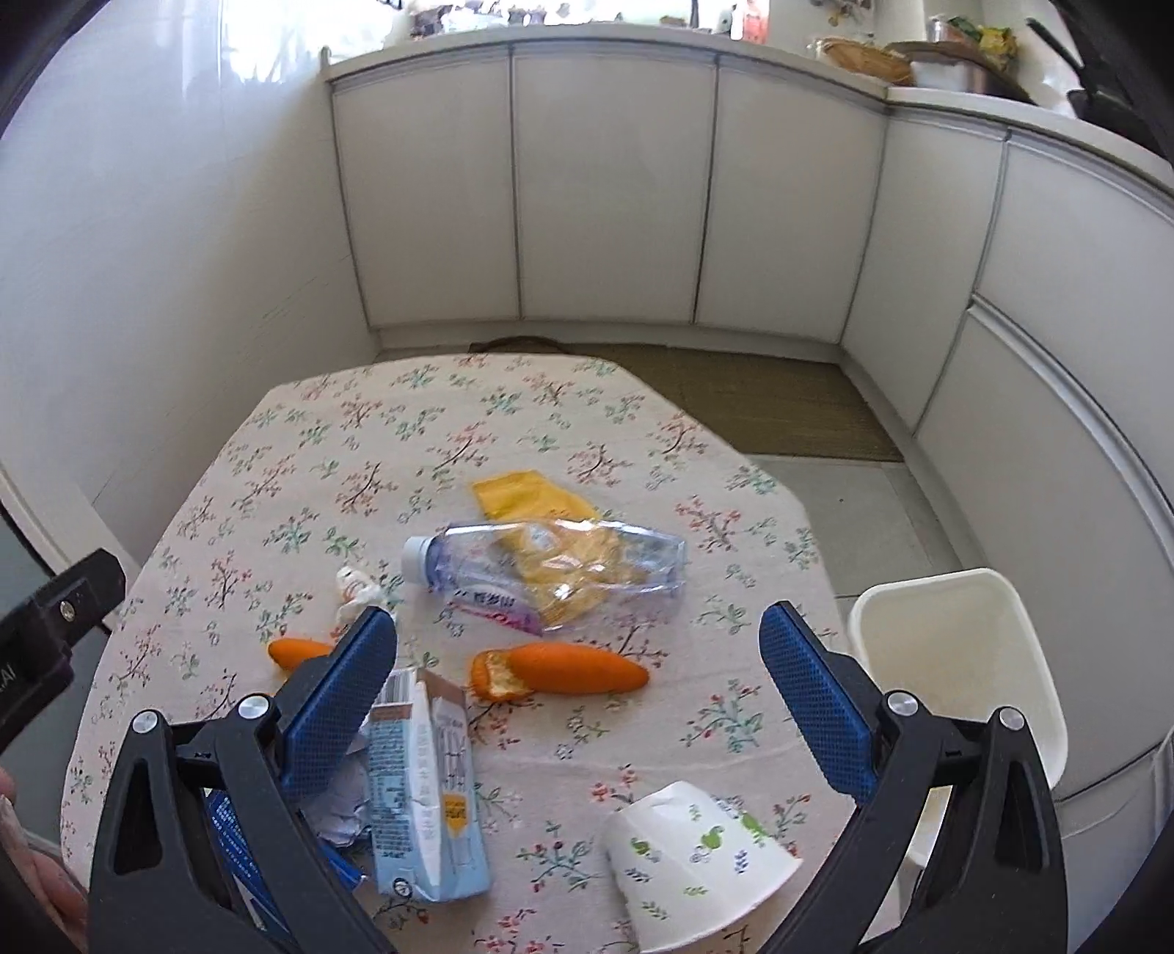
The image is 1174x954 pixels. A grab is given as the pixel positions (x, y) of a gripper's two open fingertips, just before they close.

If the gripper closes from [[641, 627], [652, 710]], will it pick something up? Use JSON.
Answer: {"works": false, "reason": "slips"}

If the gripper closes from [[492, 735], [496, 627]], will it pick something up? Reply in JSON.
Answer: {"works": false, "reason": "blocked"}

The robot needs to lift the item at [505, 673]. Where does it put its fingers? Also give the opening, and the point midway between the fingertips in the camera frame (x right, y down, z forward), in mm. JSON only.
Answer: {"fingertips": [[576, 633], [586, 718]], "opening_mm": 56, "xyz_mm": [2, 111, 252]}

